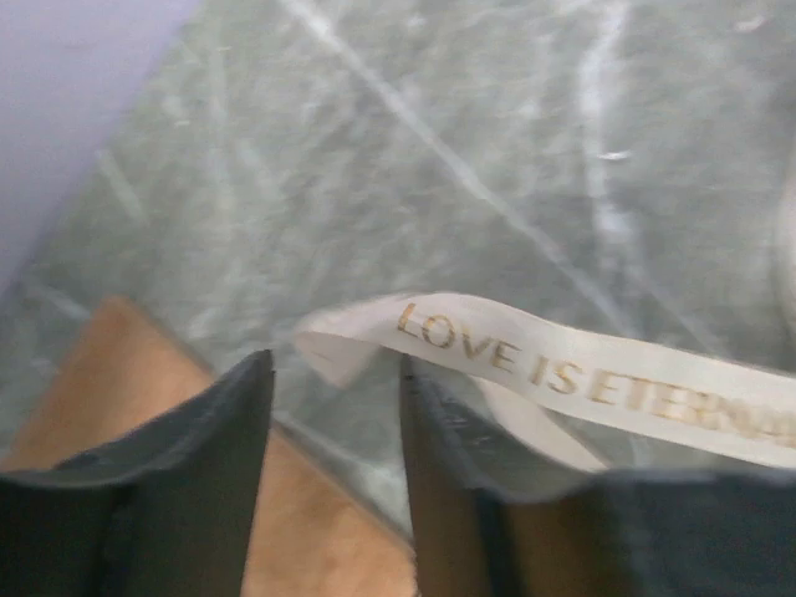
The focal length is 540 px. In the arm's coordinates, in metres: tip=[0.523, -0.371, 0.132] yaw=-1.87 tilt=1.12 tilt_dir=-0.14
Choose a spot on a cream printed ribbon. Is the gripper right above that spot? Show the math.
Cream printed ribbon: at (755, 416)
Going straight down, the gripper lands at: (416, 385)
Offset right in the picture ≈ 0.131 m
Offset up in the picture ≈ -0.013 m
Picture right, in the arm's axes = (cos(yaw), sin(yaw)) = (cos(-1.87), sin(-1.87)) = (-0.295, -0.956)
Picture up, in the arm's axes = (-sin(yaw), cos(yaw)) = (0.956, -0.295)
Move = offset right * picture right + offset up * picture up = 0.131 * (-0.295, -0.956) + (-0.013) * (0.956, -0.295) = (-0.051, -0.121) m
Target = tip + move = (0.523, -0.371) + (-0.051, -0.121) = (0.472, -0.492) m
Length of the move = sqrt((-0.051)^2 + (-0.121)^2) = 0.131 m
Lined up (within 0.02 m)? 0.131 >= 0.02, so no
